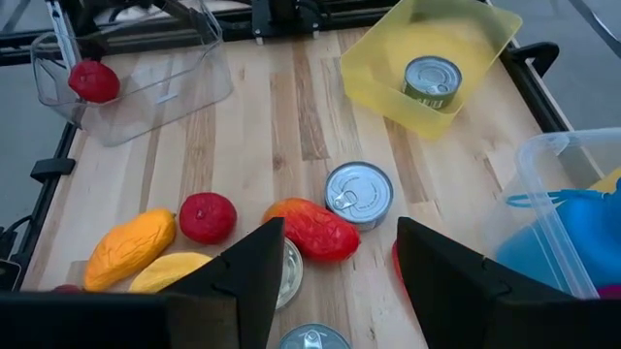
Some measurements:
What depth would a depth sensor at the camera report for the red-orange mango?
Answer:
35.4 cm
4 cm of clearance, enough for the red apple? (yes/no)
Answer:
no
Need depth of the can from the camera.
Answer:
39.8 cm
